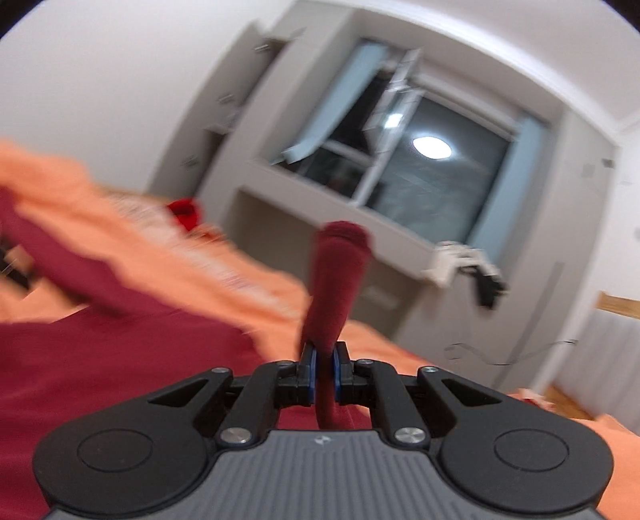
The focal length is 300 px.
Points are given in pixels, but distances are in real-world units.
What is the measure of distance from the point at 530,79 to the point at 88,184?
8.785ft

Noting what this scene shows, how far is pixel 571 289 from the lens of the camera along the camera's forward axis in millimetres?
1435

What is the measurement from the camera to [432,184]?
7.885 ft

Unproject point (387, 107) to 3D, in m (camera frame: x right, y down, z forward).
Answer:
(0.460, -1.272, 1.878)

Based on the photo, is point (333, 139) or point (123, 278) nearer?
point (123, 278)

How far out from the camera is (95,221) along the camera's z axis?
0.447 metres

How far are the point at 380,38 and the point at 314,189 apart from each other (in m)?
1.714

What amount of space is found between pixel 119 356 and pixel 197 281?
0.274m

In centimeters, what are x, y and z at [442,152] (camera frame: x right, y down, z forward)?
(105.9, -116.0, 236.0)

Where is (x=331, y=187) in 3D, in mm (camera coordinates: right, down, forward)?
(55, -809, 2495)

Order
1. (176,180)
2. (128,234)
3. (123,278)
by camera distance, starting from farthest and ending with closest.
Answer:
1. (176,180)
2. (128,234)
3. (123,278)

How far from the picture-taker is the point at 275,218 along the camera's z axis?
2310 mm

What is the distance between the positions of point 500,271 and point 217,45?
2.565 m

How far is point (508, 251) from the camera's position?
1.816m

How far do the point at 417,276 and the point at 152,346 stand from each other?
156.5 centimetres

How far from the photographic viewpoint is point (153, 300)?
355mm

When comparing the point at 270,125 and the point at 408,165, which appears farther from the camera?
the point at 408,165

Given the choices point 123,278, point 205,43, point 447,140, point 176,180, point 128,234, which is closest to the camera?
point 123,278

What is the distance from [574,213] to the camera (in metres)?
1.415

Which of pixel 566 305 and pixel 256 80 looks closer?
pixel 566 305

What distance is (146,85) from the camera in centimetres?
127.7

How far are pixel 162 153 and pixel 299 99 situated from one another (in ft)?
3.487

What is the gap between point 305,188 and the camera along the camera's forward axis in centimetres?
176.4
